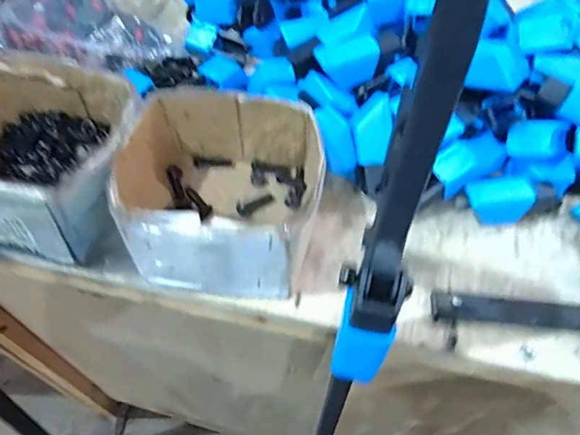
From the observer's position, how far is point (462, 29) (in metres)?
0.156

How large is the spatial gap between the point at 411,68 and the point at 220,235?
0.255m

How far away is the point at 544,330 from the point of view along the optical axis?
358 millimetres

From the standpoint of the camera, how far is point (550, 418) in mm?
476

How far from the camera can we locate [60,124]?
46.5 cm

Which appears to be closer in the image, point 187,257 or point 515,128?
point 187,257

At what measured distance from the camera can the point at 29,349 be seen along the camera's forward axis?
67.9cm

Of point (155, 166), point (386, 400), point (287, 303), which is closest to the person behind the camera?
point (287, 303)

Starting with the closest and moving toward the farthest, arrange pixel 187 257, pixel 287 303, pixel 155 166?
pixel 187 257 → pixel 287 303 → pixel 155 166

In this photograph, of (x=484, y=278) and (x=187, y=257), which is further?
(x=484, y=278)

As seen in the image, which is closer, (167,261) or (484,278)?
(167,261)

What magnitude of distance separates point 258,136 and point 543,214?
26.4 cm

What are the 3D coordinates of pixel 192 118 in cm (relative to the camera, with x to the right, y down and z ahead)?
(-8.2, -8.2, 40.7)

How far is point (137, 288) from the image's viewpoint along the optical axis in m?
0.393

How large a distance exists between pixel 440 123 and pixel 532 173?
29.2 centimetres

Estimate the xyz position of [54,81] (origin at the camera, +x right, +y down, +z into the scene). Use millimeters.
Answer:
(-199, -113, 411)

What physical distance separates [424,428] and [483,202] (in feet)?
1.151

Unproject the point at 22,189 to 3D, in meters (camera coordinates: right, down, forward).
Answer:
(-0.182, -0.018, 0.327)

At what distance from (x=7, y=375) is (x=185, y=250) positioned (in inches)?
39.66

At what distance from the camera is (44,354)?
702mm

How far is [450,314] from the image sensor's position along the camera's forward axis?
1.191ft

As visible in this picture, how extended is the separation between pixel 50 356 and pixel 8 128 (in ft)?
1.355

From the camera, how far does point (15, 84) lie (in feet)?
1.469
